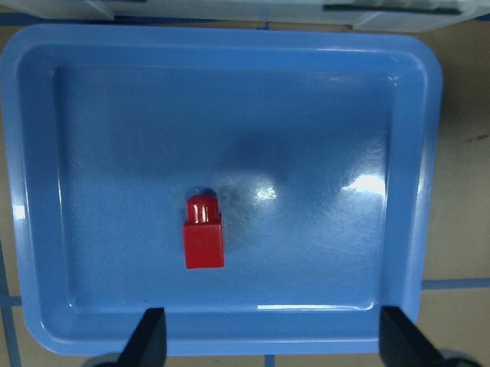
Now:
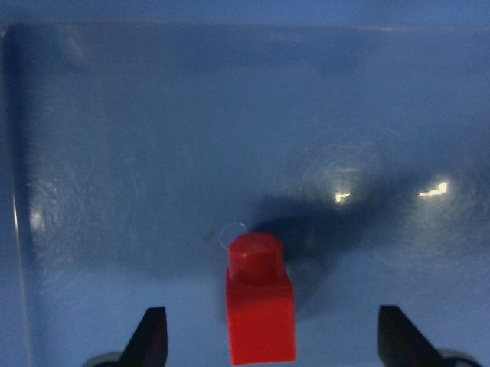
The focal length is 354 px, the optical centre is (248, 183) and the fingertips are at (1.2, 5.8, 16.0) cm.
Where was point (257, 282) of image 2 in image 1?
[202, 221]
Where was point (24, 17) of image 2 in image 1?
[66, 63]
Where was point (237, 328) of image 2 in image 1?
[189, 245]
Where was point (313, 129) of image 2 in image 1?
[240, 130]
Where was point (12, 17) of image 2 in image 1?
[59, 64]
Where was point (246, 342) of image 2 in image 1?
[195, 254]
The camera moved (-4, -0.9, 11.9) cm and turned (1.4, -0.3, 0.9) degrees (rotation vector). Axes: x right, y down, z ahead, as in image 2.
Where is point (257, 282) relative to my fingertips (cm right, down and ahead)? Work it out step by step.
In image 1: (202, 221)
Lens distortion: small
Without the rotation = (202, 221) rotated by (-1.4, 0.3, -0.9) degrees = (204, 230)
Parallax in x = 204 − 257 = -53 px
Pixels from centre = 204 − 248 = -44 px
Depth = (focal length × move right − pixels from centre × move ahead) / parallax = (354 × (-4) − (-44) × 11.9) / (-53) = (-1416 − (-523.6)) / (-53) = -892.4 / (-53) = 16.8 cm
Right of the camera = (x − centre x) × depth / focal length = (257 − 248) × 16.8 / 354 = 0.4 cm
Down from the camera = (y − centre y) × depth / focal length = (282 − 183) × 16.8 / 354 = 4.7 cm
From the fingertips = (right, down, depth) − fingertips = (0.4, 4.7, 16.8) − (1.2, 5.8, 16.0) = (-0.8, -1.1, 0.8) cm
If I closed now, would that point be between the fingertips? maybe
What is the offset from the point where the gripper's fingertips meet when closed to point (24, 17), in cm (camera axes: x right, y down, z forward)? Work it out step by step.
In image 1: (66, 63)
Lens distortion: small
Without the rotation = (66, 63) rotated by (-1.4, 0.3, -0.9) degrees = (68, 76)
Parallax in y = 76 − 17 = 59 px
Pixels from centre = 76 − 183 = -107 px
Depth = (focal length × move down − pixels from centre × move ahead) / parallax = (354 × (-0.9) − (-107) × 11.9) / 59 = (-318.6 − (-1273.3)) / 59 = 954.7 / 59 = 16.2 cm
Right of the camera = (x − centre x) × depth / focal length = (24 − 248) × 16.2 / 354 = -10.3 cm
Down from the camera = (y − centre y) × depth / focal length = (17 − 183) × 16.2 / 354 = -7.6 cm
From the fingertips = (right, down, depth) − fingertips = (-10.3, -7.6, 16.2) − (1.2, 5.8, 16.0) = (-11.5, -13.4, 0.2) cm
If I closed now, would that point be between the fingertips? no
